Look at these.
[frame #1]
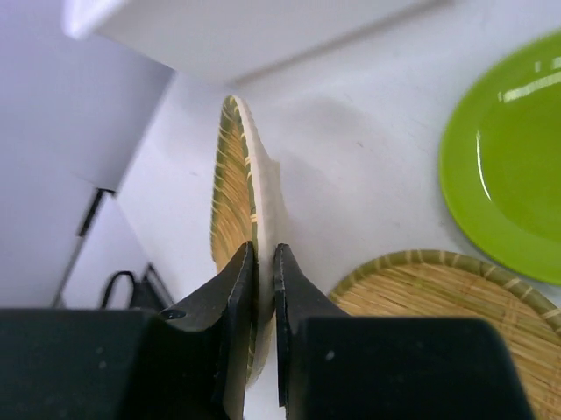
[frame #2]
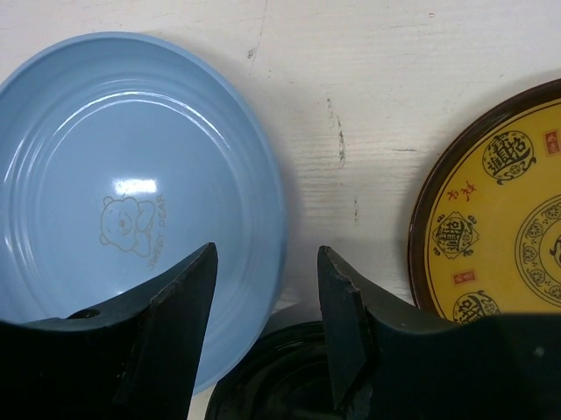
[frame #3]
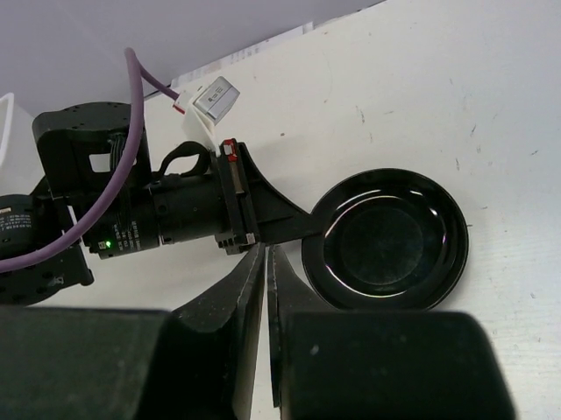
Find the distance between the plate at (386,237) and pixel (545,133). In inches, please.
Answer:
6.9 inches
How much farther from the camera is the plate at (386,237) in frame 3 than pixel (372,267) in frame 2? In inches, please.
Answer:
5.9 inches
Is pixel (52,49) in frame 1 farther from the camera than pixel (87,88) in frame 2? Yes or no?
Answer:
Yes
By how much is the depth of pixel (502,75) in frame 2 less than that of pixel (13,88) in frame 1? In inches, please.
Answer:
11.0 inches
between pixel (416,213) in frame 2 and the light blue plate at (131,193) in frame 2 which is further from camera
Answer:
The light blue plate at (131,193) in frame 2
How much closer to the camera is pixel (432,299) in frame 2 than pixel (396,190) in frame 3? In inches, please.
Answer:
7.0 inches
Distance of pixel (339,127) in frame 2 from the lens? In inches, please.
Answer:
6.9 inches
